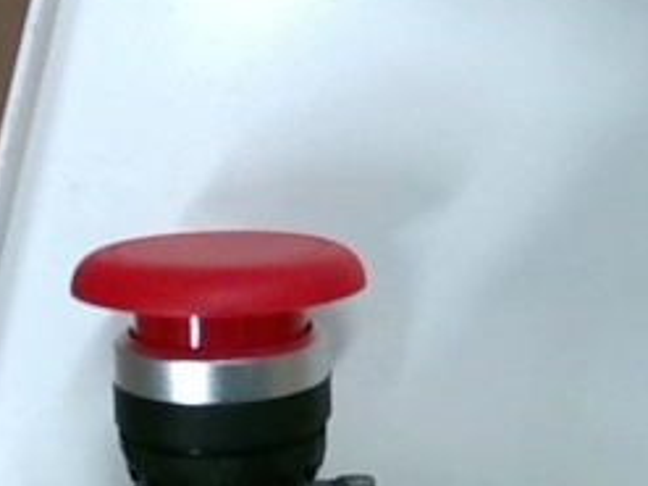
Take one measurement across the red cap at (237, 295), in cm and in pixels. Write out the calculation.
True size ≈ 3.8 cm
Edges: (74, 295), (347, 295)
Apparent size = 347 − 74 = 273 px
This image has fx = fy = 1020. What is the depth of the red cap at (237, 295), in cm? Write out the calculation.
Depth = focal length × true size ÷ apparent size = 1020 × 3.8 ÷ 273 = 14.2 cm
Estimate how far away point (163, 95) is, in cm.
23.3
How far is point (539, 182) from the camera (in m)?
0.23
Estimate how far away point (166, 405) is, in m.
0.14
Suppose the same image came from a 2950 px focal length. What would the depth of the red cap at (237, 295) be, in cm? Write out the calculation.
Depth = focal length × true size ÷ apparent size = 2950 × 3.8 ÷ 273 = 41.1 cm
